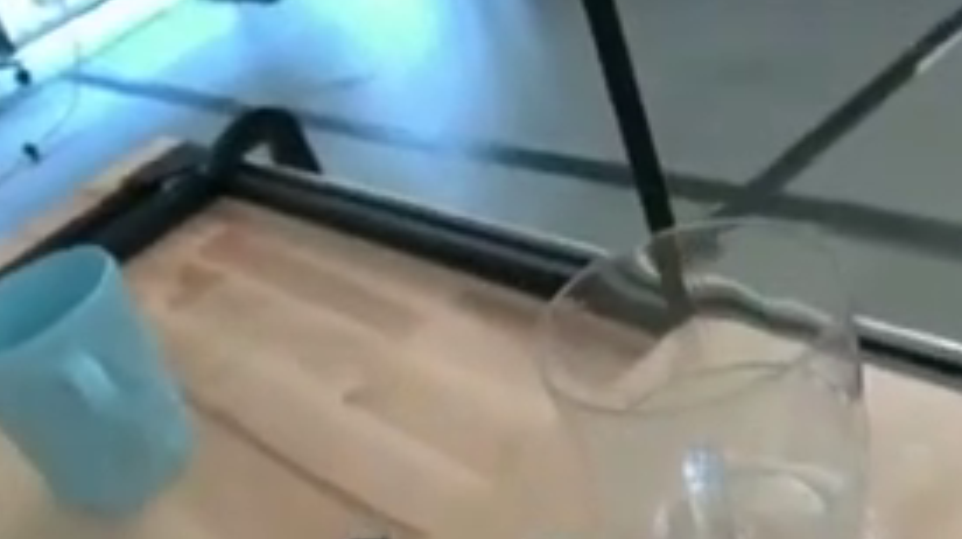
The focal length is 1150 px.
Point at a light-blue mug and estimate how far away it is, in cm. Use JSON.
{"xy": [50, 358], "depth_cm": 47.7}
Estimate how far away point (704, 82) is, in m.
2.600
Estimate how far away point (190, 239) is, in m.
0.752
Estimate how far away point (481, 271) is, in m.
0.574
